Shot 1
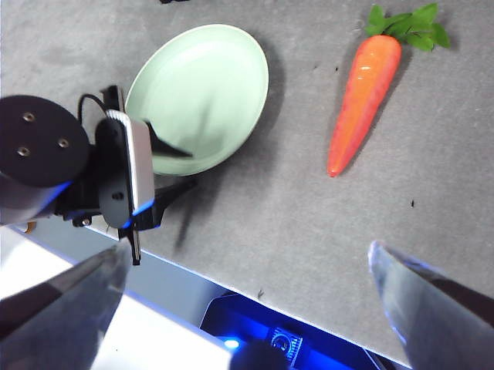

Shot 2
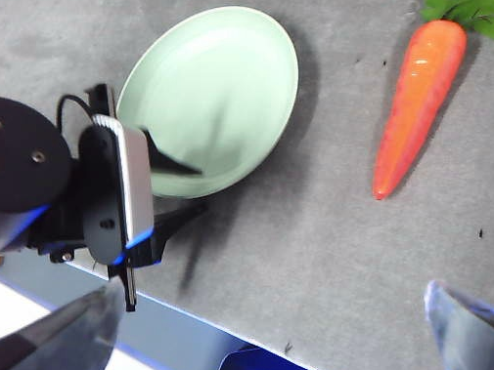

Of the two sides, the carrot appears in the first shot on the right.
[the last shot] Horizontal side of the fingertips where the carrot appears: right
